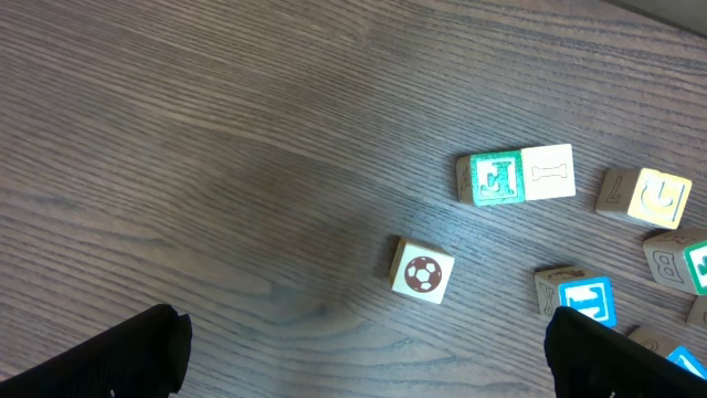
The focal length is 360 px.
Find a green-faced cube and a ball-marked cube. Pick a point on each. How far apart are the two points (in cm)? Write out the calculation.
Green-faced cube: at (489, 171), depth ≈ 20.9 cm
Ball-marked cube: at (421, 271), depth ≈ 21.1 cm
Offset across the image ≈ 7.0 cm
Depth offset = 21.1 − 20.9 = 0.2 cm
Total distance = √(offset across the image² + depth offset²) = √(7.0² + 0.2²) = 7.0 cm
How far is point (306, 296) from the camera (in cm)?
24.3
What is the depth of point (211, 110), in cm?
24.1
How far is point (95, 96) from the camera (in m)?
0.242
